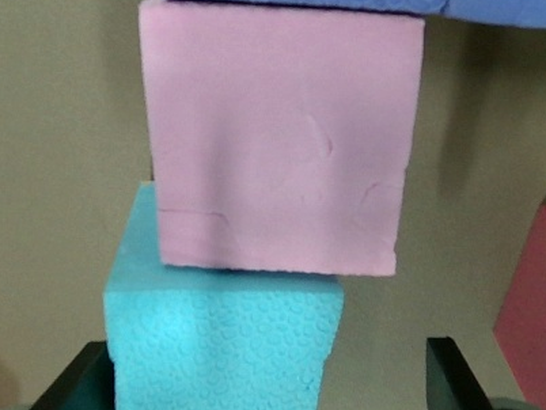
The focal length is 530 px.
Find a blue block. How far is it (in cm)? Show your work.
Pixel: (217, 350)
Endpoints: (106, 323), (337, 323)
Size in pixels = 337 - 106 = 231 px
Actual size ≈ 5.6 cm
Distance from the camera = focal length · actual size / size in pixels = 530 · 5.6 / 231 = 12.8 cm
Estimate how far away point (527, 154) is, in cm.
18.1
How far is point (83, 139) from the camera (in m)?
0.18
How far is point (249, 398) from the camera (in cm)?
13.8
